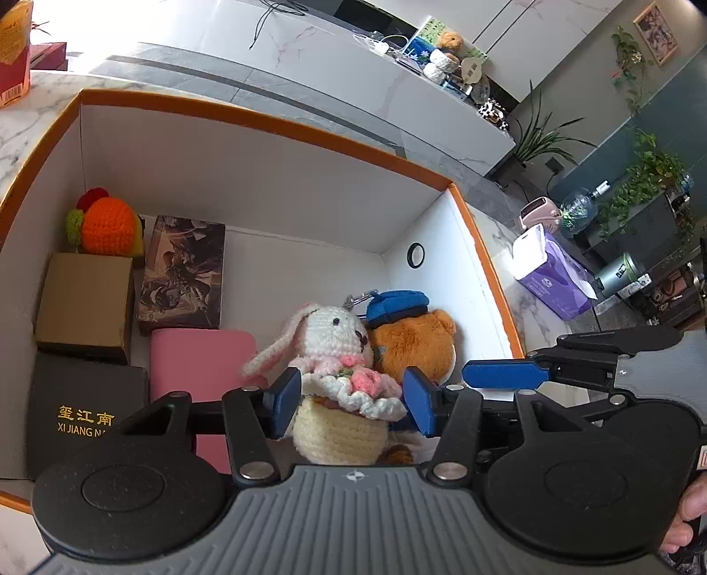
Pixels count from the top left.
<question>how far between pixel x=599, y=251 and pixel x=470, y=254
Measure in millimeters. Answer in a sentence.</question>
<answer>Taking depth into account, pixel x=599, y=251 and pixel x=470, y=254 are 2892 millimeters apart.</answer>
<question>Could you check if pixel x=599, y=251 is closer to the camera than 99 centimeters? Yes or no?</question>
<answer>No.</answer>
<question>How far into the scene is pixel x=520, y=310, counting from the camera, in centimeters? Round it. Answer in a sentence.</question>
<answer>The camera sees pixel x=520, y=310 at a depth of 45 centimeters.</answer>
